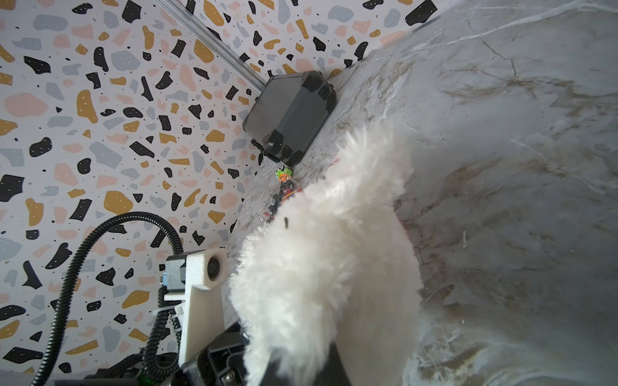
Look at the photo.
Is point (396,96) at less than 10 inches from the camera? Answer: no
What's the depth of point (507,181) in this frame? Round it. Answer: 9 inches
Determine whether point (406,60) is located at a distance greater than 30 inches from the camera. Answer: no
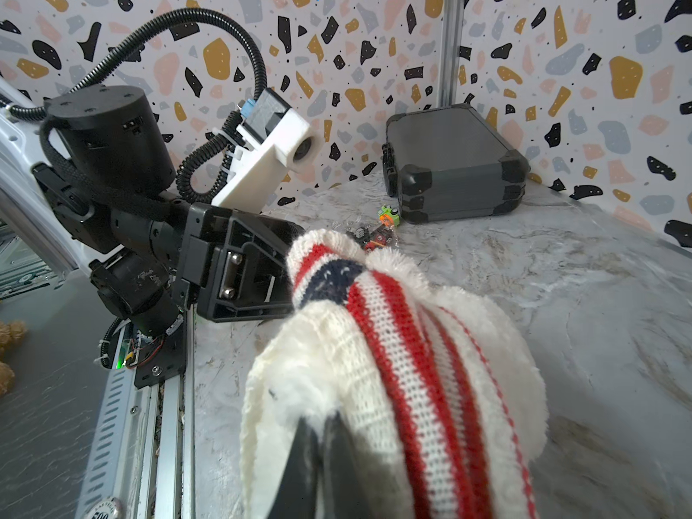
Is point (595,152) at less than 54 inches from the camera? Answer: yes
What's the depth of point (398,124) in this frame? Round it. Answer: 28 inches
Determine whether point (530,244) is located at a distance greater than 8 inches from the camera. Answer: yes
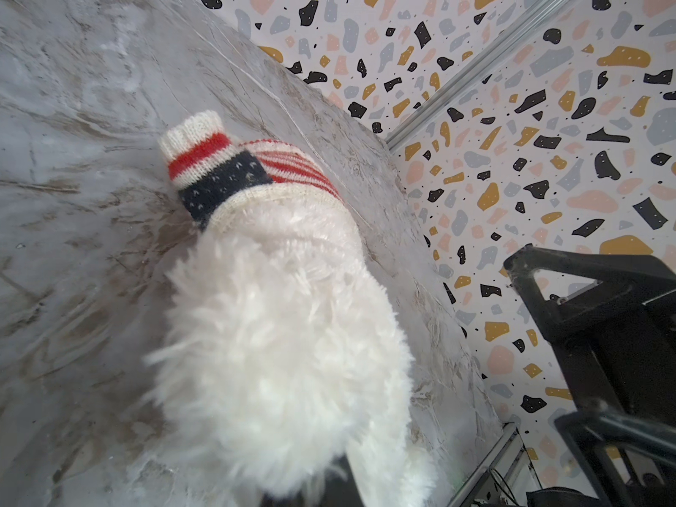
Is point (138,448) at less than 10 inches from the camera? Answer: yes
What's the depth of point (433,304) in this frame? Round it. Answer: 23 inches
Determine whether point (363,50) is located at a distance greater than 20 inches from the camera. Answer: yes
